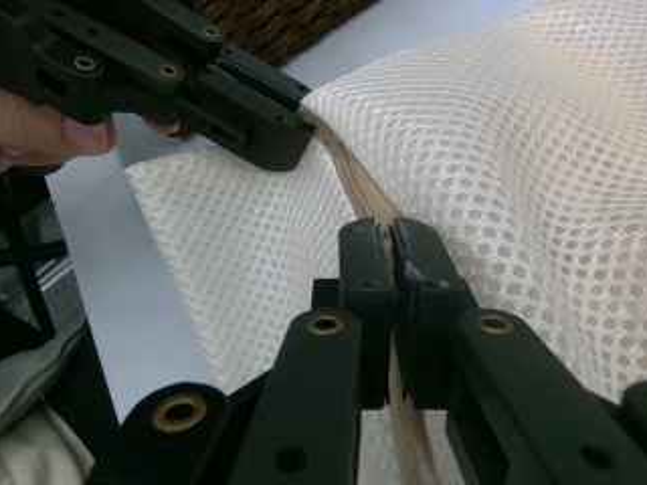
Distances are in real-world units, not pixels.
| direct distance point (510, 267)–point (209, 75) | 0.121m |
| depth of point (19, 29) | 0.132m |
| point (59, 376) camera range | 0.323m |
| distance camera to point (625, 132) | 0.147m |
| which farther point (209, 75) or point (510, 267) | Point (209, 75) |
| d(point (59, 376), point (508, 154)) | 0.333m |
